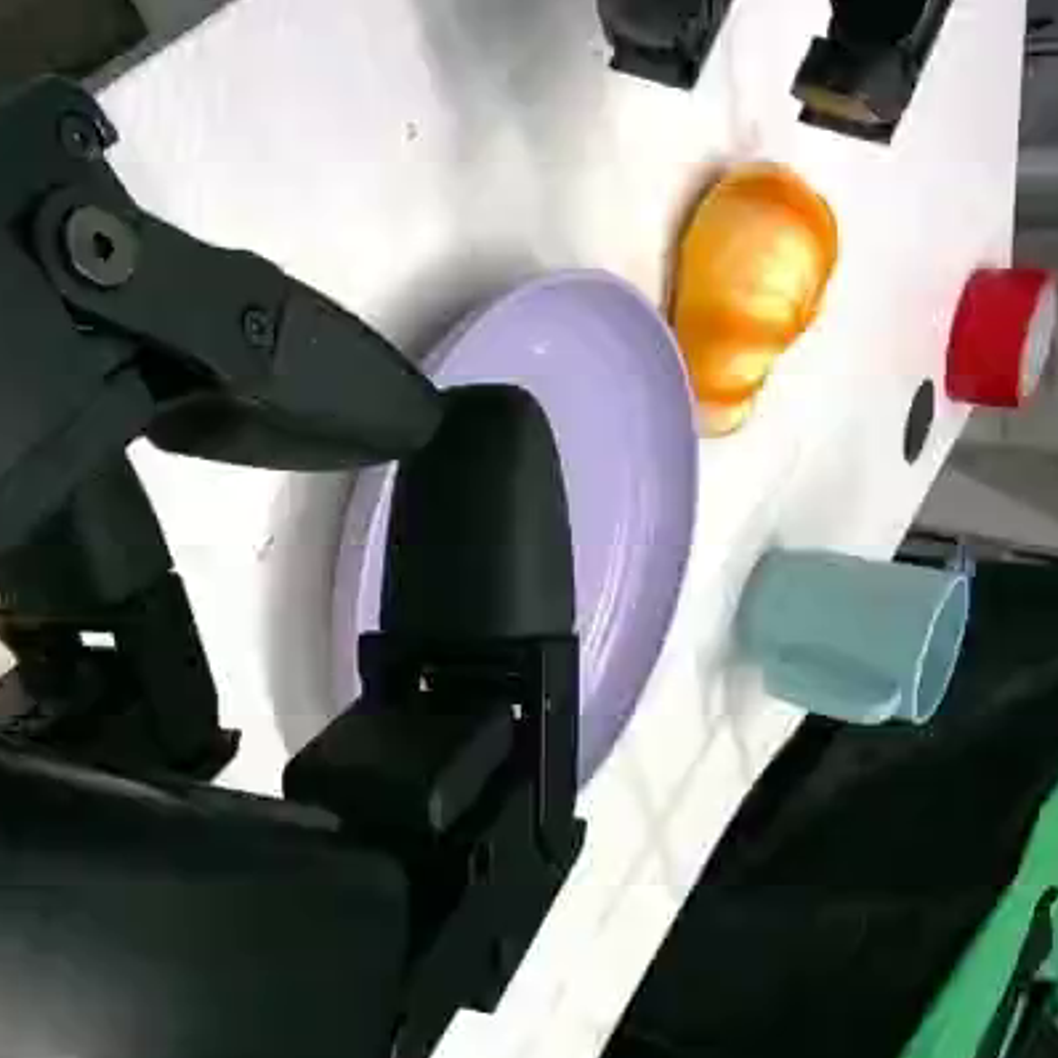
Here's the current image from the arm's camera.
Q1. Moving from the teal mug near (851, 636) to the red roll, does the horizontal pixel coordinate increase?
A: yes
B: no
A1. A

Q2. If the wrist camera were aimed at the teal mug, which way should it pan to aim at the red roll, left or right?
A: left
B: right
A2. B

